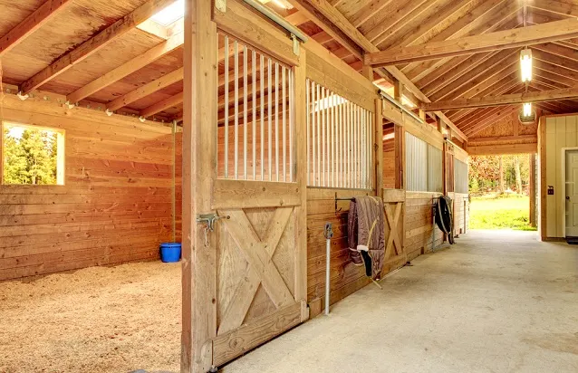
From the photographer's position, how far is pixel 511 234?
921cm

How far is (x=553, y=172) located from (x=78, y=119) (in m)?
8.69

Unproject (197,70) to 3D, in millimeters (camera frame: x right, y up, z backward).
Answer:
(-472, 603, -1947)

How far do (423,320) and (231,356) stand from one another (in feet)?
4.88

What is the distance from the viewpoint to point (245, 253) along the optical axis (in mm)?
2248

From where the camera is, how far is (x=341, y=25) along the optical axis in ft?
11.7

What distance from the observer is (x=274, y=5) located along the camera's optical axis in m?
3.43

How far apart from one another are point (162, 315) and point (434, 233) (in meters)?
5.25

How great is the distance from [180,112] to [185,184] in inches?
164

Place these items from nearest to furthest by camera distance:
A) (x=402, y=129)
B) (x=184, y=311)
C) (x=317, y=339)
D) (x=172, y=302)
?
(x=184, y=311), (x=317, y=339), (x=172, y=302), (x=402, y=129)

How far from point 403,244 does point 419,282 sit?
1024mm

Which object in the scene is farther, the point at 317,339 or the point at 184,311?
the point at 317,339

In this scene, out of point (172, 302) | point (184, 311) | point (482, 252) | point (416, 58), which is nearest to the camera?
point (184, 311)

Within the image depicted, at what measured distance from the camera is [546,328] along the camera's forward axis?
2648 millimetres

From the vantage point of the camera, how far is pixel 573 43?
5004mm

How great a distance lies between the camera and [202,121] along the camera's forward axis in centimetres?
197

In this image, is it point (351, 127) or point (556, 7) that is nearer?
point (351, 127)

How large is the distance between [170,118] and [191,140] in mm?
4406

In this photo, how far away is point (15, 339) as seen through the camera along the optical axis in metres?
2.45

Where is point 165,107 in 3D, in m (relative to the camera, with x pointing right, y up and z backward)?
(-1.71, 1.10, -5.21)

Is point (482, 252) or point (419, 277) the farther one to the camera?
point (482, 252)

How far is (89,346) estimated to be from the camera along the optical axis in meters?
2.34

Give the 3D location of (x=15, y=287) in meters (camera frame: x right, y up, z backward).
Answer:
(-2.79, -1.03, -3.84)
